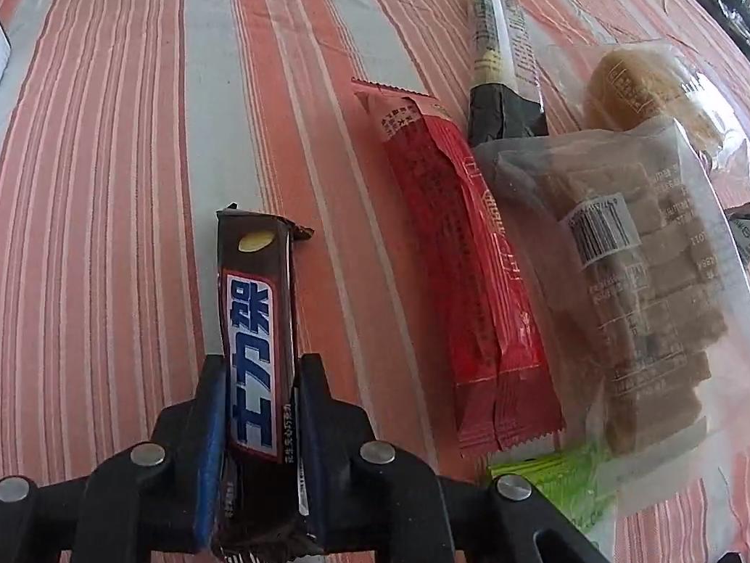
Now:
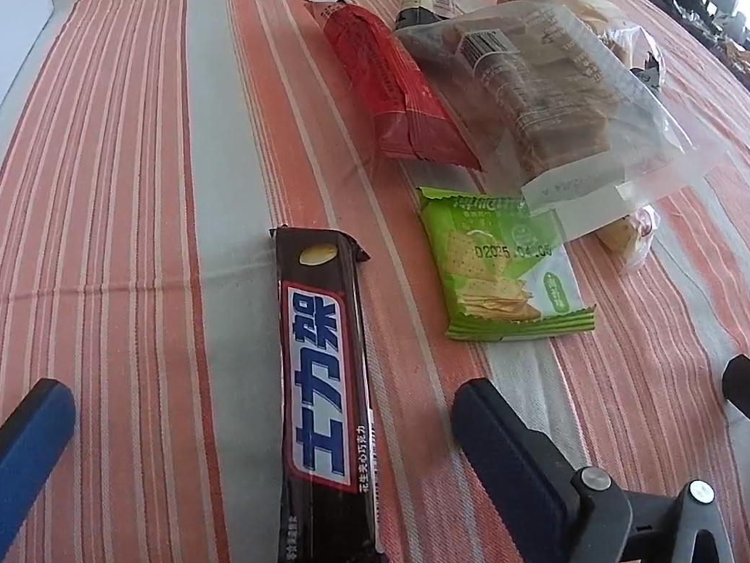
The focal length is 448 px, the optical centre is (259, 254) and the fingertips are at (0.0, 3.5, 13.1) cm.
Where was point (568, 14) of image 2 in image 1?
[687, 151]
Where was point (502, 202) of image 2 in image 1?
[574, 456]
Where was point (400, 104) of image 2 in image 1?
[493, 363]
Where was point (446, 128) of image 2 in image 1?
[538, 378]
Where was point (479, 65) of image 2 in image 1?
[594, 268]
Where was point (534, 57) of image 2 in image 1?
[655, 253]
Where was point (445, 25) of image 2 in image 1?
[545, 156]
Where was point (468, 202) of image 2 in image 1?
[540, 469]
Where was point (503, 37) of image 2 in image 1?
[625, 211]
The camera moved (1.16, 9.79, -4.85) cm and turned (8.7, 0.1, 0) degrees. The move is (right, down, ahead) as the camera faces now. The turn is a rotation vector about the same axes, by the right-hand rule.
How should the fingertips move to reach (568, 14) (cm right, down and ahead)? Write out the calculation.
Match in image 1: (687, 151)
Lens distortion: too large to triangulate
Depth: about 14.7 cm
Right of the camera: about 14.2 cm
Down from the camera: about -11.0 cm
From the fingertips = (right, down, depth) - fingertips = (14.2, -11.0, 14.7) - (0.0, 3.5, 13.1) = (14.2, -14.5, 1.6) cm
Would the fingertips close on that exact spot? no
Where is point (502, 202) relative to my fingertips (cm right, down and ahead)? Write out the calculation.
Match in image 1: (574, 456)
Lens distortion: too large to triangulate
Depth: about 13.7 cm
Right of the camera: about 8.3 cm
Down from the camera: about -1.8 cm
From the fingertips = (right, down, depth) - fingertips = (8.3, -1.8, 13.7) - (0.0, 3.5, 13.1) = (8.3, -5.3, 0.6) cm
Would the fingertips close on that exact spot? no
